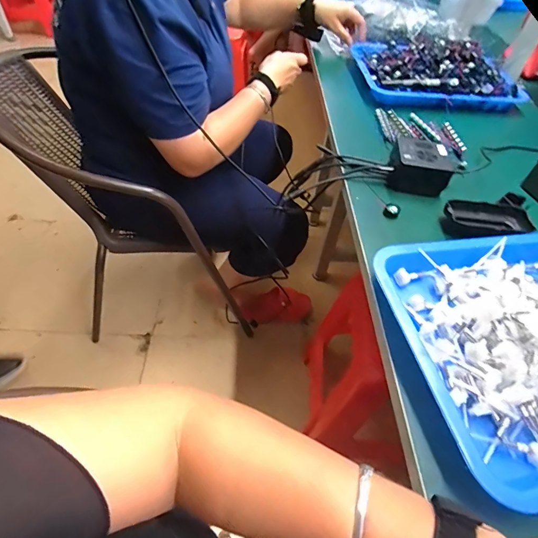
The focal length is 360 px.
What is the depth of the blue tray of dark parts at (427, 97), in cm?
76.5
